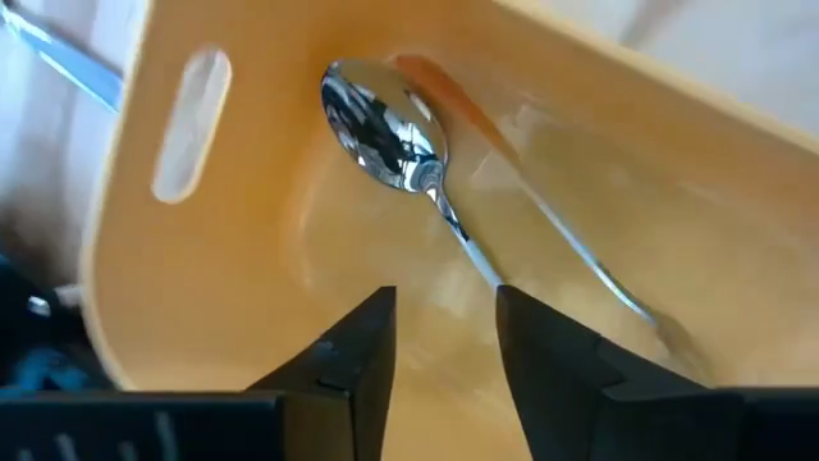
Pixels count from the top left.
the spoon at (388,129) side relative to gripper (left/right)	left
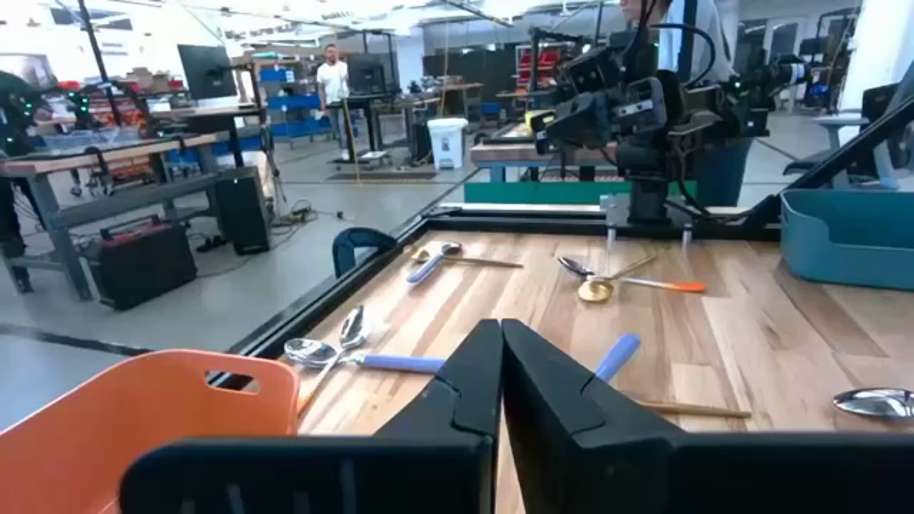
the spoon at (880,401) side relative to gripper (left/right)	right
